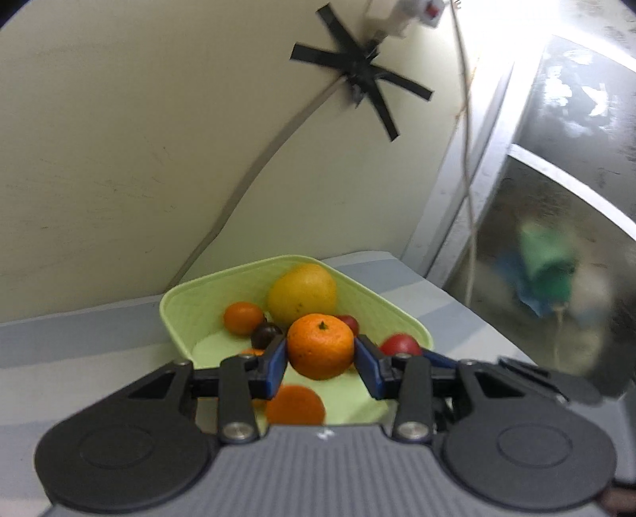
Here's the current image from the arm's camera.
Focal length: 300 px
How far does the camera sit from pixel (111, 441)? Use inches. 1.7
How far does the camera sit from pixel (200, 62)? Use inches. 6.8
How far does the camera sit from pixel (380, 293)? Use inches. 14.5
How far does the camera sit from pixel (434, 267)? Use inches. 21.4
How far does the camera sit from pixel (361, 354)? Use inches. 5.1
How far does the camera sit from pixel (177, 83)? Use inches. 6.8
